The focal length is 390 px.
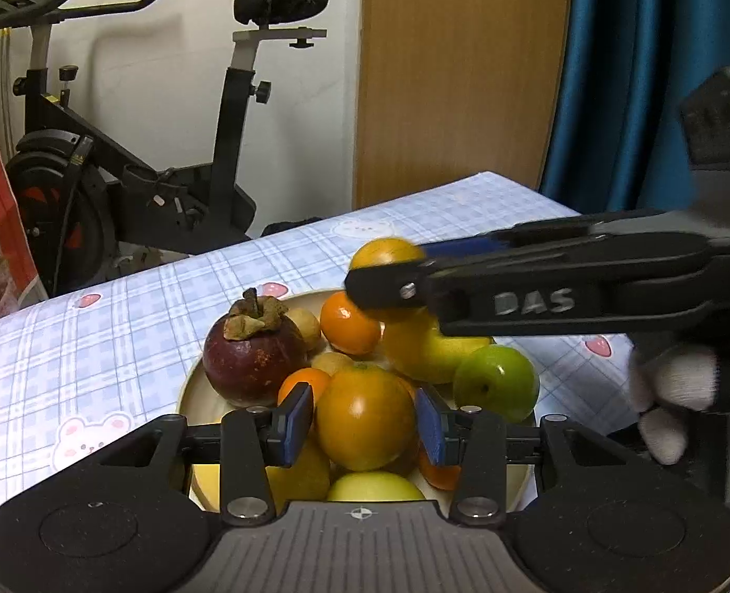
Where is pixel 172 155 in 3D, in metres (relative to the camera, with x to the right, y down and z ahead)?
(-0.589, -0.434, 1.039)

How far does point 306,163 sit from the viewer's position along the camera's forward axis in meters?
1.14

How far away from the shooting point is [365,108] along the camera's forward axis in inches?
20.08

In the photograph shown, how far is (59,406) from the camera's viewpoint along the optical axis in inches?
7.49

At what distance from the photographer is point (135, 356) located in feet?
0.77

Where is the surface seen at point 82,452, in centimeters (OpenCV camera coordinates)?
(-16.4, 9.1, 16.9)

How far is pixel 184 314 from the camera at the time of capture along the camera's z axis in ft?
0.90

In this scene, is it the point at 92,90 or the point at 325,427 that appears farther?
the point at 92,90

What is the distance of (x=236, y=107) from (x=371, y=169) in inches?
15.96

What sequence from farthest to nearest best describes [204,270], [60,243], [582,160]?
[60,243]
[582,160]
[204,270]

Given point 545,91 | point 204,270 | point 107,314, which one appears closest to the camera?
point 107,314

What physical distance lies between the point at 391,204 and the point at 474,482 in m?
0.40

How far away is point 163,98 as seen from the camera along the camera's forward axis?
3.053 ft

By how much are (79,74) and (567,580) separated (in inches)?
54.92

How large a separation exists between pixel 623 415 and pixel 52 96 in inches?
47.13

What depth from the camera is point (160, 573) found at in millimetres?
40

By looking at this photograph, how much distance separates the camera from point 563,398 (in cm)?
22.1

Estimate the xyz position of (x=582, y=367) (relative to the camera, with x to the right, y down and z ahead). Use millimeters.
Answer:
(153, 50, 240)

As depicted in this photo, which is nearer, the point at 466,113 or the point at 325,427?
the point at 325,427

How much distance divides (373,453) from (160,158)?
3.964ft

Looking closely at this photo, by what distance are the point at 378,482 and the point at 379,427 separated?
2.0 cm

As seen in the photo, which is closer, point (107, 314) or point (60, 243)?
point (107, 314)

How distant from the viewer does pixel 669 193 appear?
15.87 inches
